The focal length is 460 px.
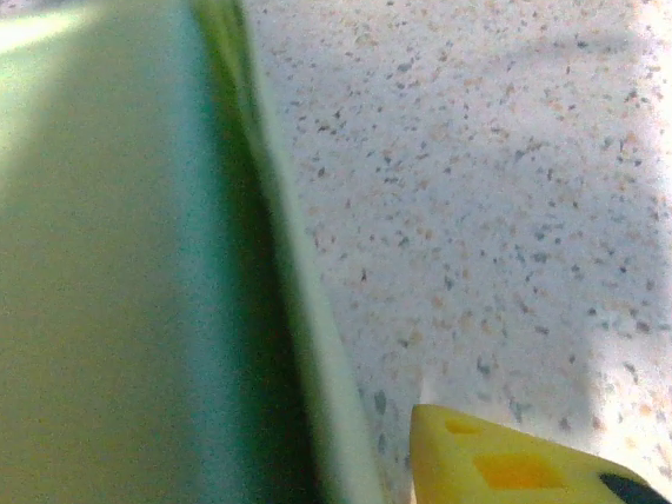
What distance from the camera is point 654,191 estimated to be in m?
0.131

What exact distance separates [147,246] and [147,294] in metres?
0.015

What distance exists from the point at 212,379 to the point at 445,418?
0.175 feet

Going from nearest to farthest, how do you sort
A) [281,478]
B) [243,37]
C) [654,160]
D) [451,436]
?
1. [451,436]
2. [281,478]
3. [654,160]
4. [243,37]

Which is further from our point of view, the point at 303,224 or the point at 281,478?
the point at 303,224

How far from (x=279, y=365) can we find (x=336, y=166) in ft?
0.222

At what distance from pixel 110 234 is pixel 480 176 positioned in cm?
10.9

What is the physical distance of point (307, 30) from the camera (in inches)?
7.24

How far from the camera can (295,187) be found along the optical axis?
14.5cm

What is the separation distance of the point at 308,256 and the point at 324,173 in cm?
3.1

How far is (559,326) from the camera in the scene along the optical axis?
115 millimetres

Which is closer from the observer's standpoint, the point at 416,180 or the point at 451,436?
the point at 451,436

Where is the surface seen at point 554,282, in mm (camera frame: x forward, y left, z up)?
(121, -57, -8)

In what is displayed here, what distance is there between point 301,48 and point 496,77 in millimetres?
73

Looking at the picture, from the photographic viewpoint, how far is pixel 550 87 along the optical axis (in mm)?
155

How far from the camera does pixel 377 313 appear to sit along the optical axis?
12.2 centimetres

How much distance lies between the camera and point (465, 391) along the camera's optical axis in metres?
0.109

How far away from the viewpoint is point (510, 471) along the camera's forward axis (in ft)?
0.233

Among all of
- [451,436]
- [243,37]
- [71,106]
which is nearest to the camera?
[451,436]

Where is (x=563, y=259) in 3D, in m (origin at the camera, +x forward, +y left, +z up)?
(0.123, -0.061, -0.002)

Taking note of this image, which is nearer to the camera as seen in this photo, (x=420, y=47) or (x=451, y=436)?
(x=451, y=436)

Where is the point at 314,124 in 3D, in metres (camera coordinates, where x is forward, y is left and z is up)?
(0.158, 0.007, 0.044)

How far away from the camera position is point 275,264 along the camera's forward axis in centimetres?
12.5
